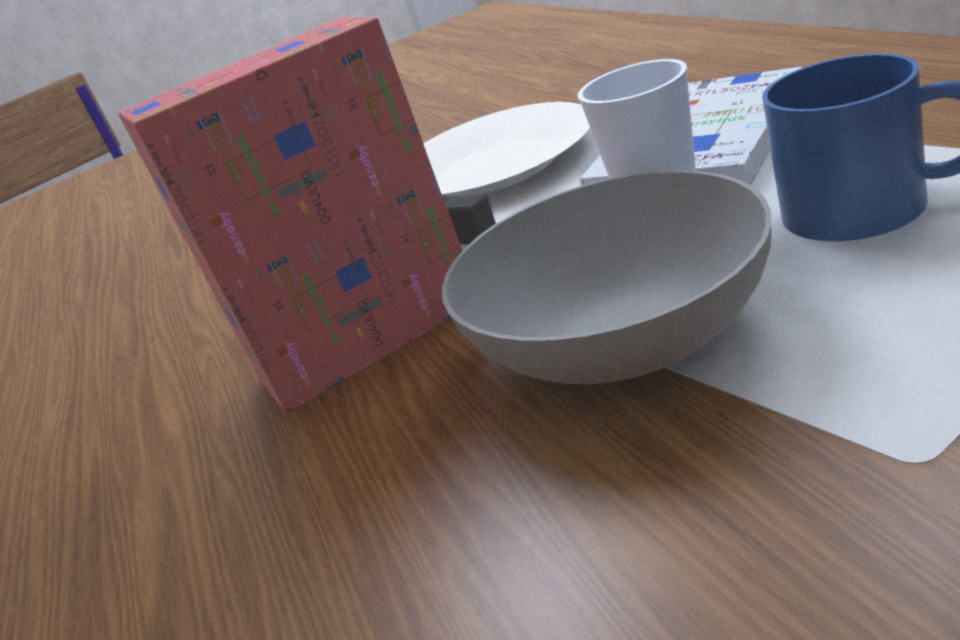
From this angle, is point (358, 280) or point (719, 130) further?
point (719, 130)

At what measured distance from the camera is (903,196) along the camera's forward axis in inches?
20.36

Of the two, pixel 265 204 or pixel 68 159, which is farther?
pixel 68 159

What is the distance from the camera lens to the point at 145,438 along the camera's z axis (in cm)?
60.0

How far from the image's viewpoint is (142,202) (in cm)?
117.1

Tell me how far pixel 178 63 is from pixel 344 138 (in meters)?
2.732

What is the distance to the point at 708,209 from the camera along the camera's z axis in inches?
21.02

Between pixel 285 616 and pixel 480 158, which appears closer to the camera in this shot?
pixel 285 616

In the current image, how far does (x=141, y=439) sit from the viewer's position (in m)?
0.601

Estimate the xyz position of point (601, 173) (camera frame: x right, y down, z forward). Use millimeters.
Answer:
(97, -117, 692)

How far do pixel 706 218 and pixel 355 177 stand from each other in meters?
0.221

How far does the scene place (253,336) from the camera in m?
0.540

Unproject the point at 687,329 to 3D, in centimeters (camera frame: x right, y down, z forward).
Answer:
(10.1, 0.5, 42.0)

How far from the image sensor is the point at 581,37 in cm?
118.7

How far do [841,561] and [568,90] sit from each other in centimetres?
74.7

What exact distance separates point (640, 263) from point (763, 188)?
5.28 inches

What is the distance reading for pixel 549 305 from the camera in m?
0.559
